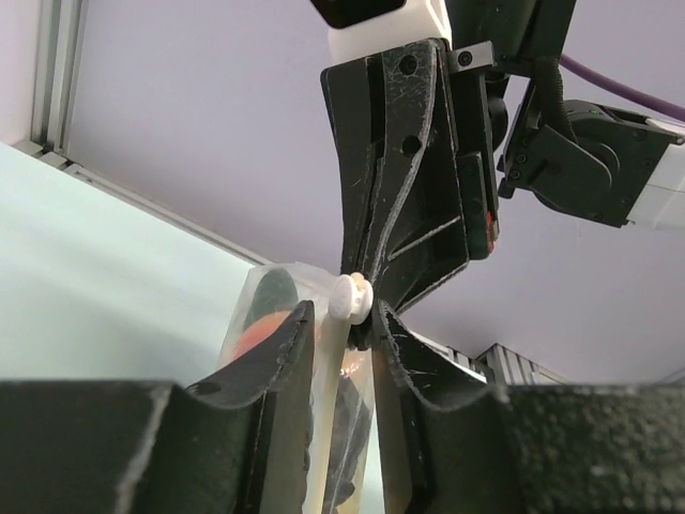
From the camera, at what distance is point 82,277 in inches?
15.79

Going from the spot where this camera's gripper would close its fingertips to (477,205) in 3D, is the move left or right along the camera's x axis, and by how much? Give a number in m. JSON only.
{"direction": "right", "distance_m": 0.063}

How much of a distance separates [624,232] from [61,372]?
65.7cm

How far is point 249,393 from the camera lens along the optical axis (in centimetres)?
7.3

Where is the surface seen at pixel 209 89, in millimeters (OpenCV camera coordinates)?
(-161, -201, 488)

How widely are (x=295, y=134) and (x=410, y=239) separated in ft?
1.21

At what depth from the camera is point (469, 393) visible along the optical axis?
7.1 cm

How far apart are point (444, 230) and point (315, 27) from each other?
13.77 inches

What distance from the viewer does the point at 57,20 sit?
1.457 ft

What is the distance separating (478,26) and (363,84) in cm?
9.2

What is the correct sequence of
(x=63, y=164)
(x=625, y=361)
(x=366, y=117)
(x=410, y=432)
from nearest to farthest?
1. (x=410, y=432)
2. (x=366, y=117)
3. (x=63, y=164)
4. (x=625, y=361)

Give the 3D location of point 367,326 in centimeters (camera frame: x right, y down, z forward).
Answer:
(0.8, 2.4, 15.6)

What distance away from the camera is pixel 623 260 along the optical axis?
0.58 metres

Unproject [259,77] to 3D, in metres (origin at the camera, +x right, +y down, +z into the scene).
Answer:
(-0.099, -0.209, 0.476)

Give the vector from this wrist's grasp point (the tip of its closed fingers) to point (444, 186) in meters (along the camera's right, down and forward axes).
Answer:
(0.046, -0.051, 0.040)

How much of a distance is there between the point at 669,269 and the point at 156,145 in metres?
0.72

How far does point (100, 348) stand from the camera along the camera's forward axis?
36.3 cm

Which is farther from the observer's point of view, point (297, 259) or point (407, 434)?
point (297, 259)

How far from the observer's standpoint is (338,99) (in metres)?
0.18

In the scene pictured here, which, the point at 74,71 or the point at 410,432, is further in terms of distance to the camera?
the point at 74,71

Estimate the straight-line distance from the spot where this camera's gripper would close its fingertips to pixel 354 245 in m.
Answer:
0.03

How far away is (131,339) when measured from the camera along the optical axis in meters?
0.38

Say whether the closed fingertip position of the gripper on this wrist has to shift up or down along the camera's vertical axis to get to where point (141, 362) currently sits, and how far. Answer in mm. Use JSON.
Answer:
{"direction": "down", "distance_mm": 74}

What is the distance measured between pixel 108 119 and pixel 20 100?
0.09 meters

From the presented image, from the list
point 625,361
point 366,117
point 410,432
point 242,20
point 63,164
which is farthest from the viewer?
point 625,361

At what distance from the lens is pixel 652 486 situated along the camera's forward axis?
29mm

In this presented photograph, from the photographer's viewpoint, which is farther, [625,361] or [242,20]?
[625,361]
